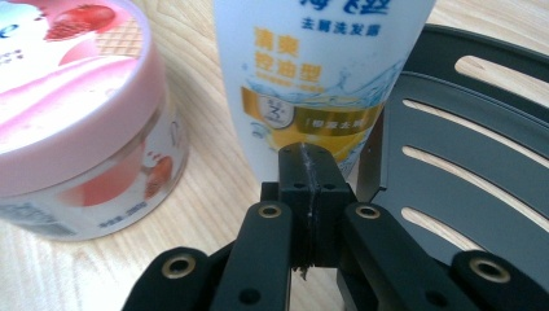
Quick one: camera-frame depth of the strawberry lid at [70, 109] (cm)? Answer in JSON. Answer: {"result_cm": 8.7}
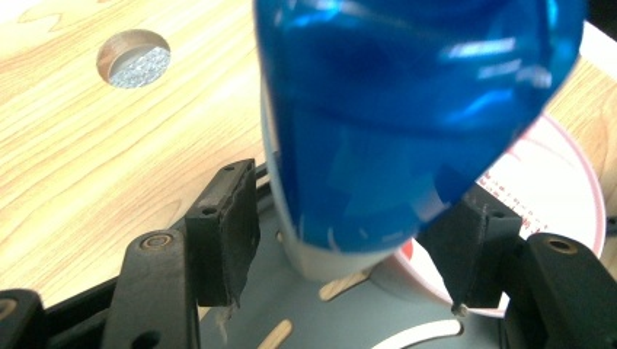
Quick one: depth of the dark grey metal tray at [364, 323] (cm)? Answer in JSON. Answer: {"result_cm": 17.2}
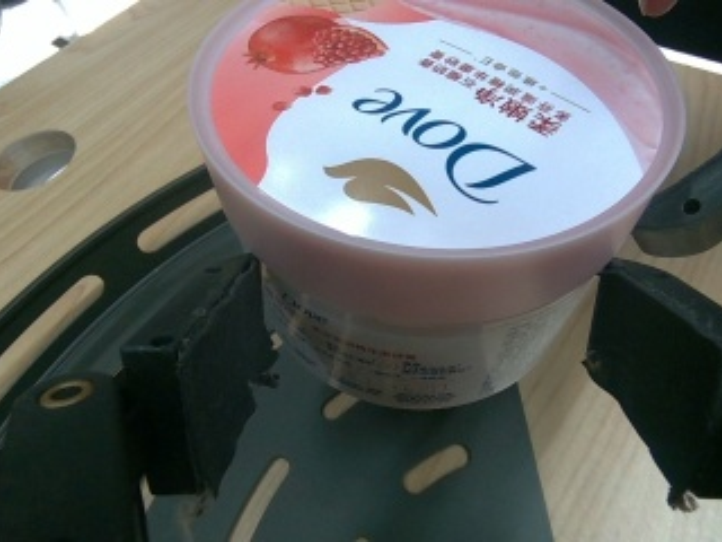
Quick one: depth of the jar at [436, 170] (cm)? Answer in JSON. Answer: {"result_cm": 7.2}
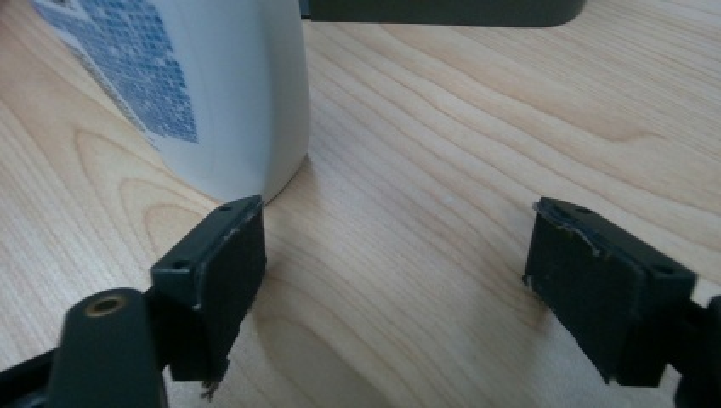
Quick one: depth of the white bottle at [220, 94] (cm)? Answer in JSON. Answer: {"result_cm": 6.8}
